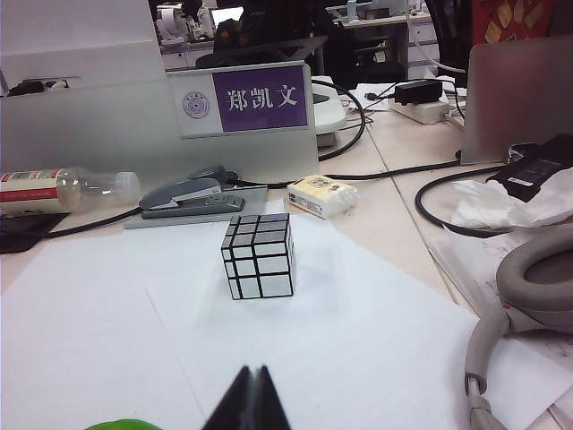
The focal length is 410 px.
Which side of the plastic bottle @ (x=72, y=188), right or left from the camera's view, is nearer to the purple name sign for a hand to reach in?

right

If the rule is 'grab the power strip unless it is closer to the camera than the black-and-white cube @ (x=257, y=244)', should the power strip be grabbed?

yes

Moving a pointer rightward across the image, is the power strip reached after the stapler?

yes

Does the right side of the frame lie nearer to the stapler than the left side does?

no

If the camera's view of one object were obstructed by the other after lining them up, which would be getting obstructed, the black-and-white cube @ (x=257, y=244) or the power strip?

the power strip

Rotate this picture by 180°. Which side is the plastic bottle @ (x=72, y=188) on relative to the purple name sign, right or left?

right

